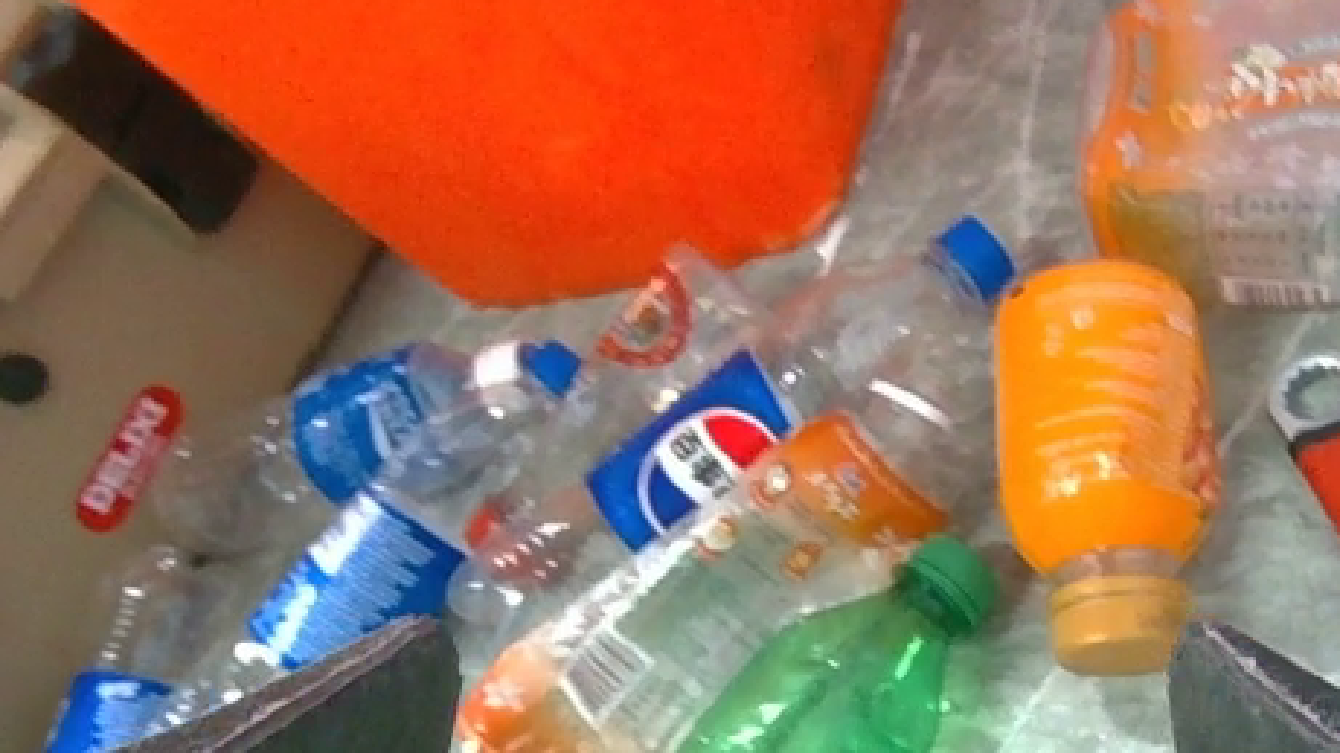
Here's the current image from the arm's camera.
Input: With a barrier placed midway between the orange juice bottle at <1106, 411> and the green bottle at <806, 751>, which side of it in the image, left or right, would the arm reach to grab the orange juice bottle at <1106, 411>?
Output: right
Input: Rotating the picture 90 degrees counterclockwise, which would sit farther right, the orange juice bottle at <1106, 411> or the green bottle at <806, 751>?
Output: the green bottle
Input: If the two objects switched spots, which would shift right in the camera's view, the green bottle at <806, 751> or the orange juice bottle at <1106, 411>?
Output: the green bottle
